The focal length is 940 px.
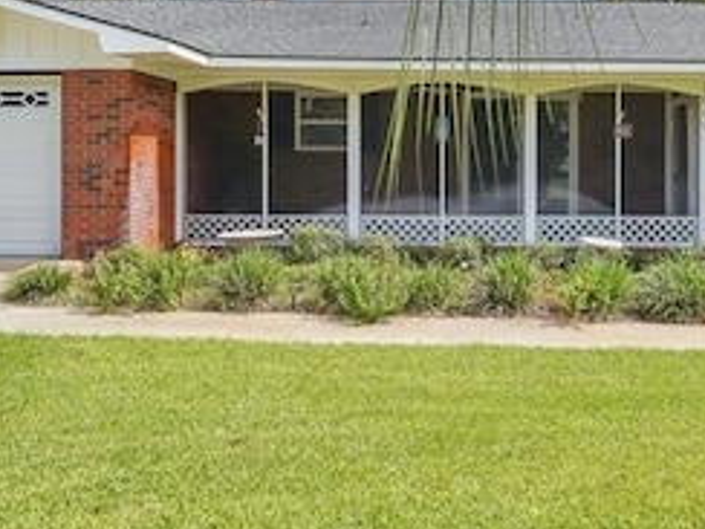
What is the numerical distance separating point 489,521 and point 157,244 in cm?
960

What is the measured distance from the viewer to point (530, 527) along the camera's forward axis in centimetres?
440

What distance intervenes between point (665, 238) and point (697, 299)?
13.0 feet

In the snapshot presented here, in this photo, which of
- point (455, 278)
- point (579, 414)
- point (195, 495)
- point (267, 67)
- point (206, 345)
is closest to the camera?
point (195, 495)

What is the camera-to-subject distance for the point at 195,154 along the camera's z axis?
579 inches

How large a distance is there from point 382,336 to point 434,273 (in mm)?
1615

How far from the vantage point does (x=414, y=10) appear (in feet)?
4.12

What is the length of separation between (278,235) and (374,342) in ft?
16.1

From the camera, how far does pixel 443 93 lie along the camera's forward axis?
5.23 ft

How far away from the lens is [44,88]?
12699 mm

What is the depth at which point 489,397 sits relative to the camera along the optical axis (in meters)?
6.72

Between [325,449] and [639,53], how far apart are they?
29.0ft

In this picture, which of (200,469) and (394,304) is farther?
(394,304)

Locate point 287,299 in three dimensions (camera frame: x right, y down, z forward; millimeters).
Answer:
(-674, 346, 10491)

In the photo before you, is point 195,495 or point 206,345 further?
point 206,345

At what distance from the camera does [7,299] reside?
1077 centimetres

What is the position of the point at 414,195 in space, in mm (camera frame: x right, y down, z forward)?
(946, -1051, 13974)

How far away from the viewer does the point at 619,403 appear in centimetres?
649

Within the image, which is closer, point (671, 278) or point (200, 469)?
point (200, 469)

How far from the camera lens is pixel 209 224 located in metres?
14.1

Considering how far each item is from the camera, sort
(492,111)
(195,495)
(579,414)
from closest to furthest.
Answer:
(492,111) < (195,495) < (579,414)

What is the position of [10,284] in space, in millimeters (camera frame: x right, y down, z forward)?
(-3758, 176, 11063)

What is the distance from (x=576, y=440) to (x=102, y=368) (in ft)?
12.6
